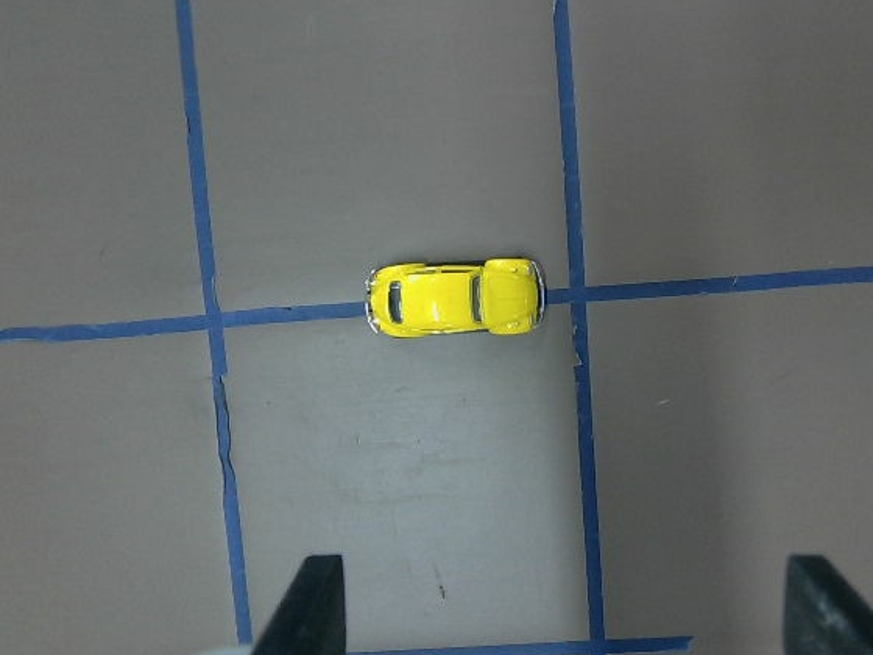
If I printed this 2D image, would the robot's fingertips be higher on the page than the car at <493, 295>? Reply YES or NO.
NO.
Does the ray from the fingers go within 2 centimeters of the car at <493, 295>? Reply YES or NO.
NO
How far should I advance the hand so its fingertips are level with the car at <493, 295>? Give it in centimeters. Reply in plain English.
The forward offset of the car at <493, 295> from the gripper's fingertips along the approach axis is 28.6 centimeters.
